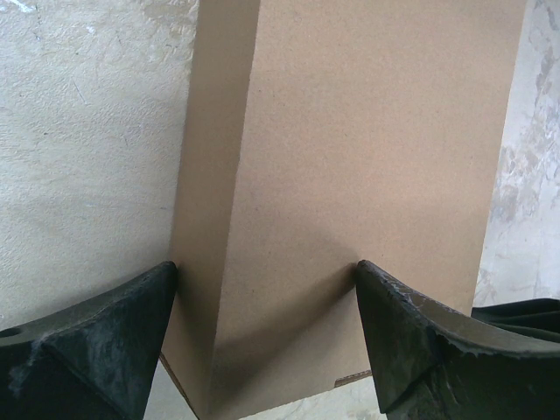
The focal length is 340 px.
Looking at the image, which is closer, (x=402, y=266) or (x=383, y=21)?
(x=383, y=21)

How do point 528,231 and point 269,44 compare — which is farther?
point 528,231

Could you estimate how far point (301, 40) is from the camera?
11.6cm

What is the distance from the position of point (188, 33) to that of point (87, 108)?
5.7 centimetres

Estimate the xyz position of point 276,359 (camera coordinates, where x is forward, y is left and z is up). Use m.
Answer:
(0.131, 0.003, -0.056)

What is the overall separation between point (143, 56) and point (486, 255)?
37.0 centimetres

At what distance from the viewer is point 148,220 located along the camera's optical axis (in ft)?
0.509

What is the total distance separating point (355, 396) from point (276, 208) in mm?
210

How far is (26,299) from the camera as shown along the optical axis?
0.433 feet

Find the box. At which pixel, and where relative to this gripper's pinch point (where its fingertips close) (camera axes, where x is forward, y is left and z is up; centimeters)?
(367,149), offset (-0.8, -4.3, 5.1)

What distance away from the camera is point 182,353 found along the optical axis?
0.452ft

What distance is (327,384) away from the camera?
149mm

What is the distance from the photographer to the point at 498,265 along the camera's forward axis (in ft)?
1.260

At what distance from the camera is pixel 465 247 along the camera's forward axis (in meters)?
0.195

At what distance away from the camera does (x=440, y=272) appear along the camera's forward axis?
7.23 inches

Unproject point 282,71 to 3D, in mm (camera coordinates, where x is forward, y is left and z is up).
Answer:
(114, 1, 47)

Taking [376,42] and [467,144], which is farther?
[467,144]

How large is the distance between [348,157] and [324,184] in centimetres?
1.6
